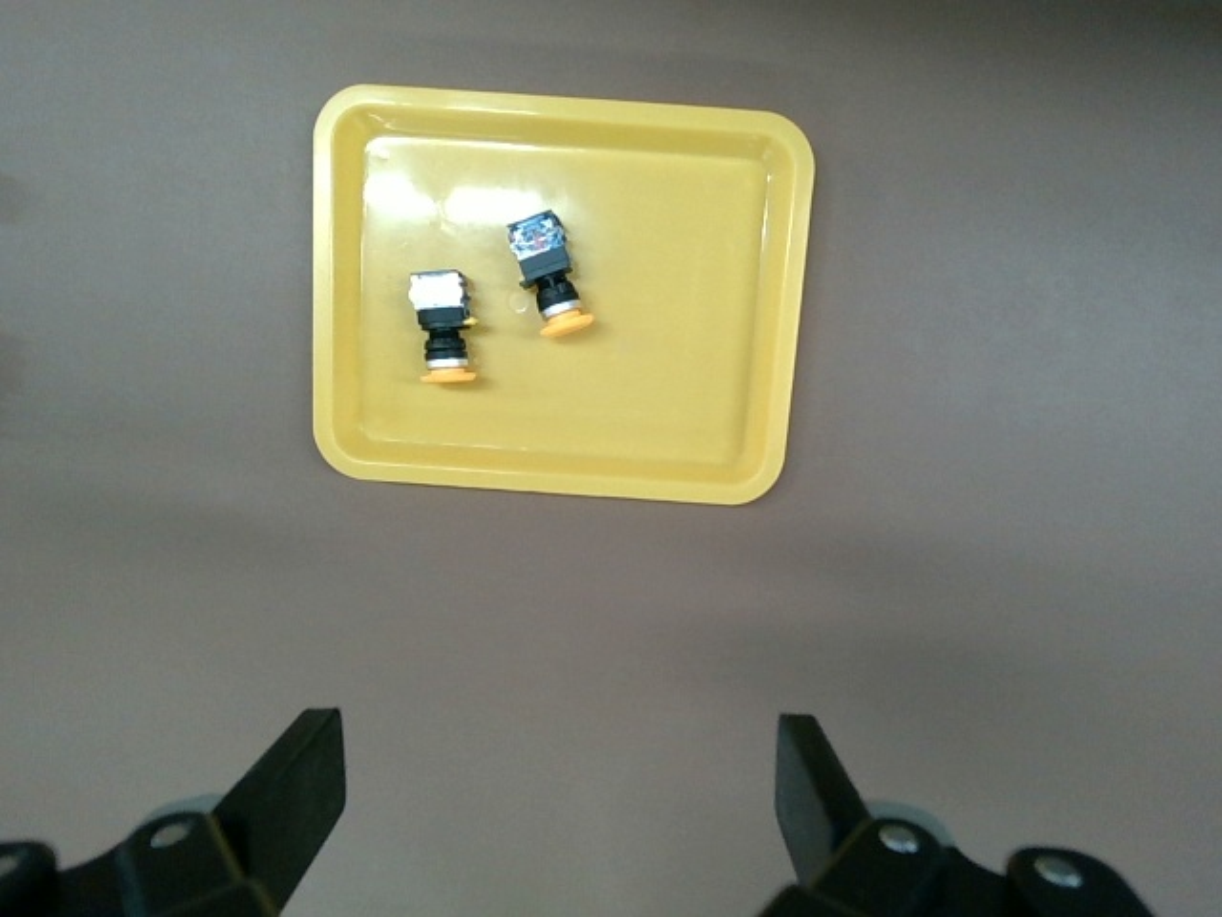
width (the yellow tray)	34 cm.
